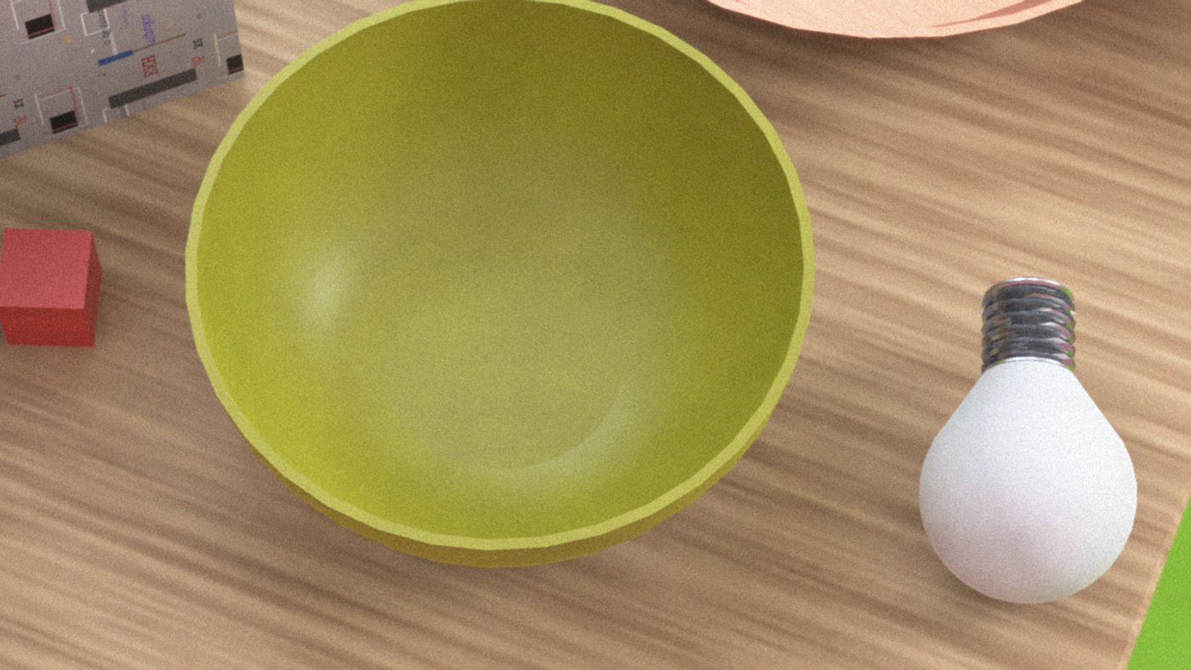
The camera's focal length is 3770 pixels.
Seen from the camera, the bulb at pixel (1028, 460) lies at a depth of 980 mm.
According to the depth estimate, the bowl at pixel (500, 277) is 1063 mm from the camera.
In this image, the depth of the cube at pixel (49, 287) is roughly 1038 mm.
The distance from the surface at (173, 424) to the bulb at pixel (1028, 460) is 240 mm.
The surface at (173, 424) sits 1047 mm from the camera.
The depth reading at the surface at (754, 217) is 1032 mm.
